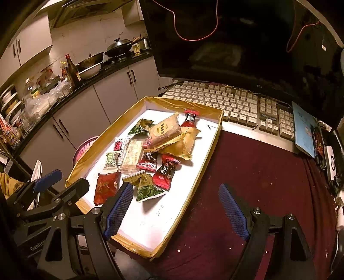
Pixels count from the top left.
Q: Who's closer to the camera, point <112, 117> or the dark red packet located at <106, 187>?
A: The dark red packet located at <106, 187> is in front.
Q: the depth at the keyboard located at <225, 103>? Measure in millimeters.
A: Roughly 323 millimeters.
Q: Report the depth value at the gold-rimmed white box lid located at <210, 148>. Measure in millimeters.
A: Its depth is about 214 millimeters.
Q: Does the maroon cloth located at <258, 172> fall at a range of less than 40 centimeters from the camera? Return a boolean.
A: true
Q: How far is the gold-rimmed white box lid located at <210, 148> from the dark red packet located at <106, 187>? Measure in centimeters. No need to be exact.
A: It comes to 18 centimeters.
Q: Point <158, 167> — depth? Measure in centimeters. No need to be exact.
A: Somewhere near 25 centimeters.
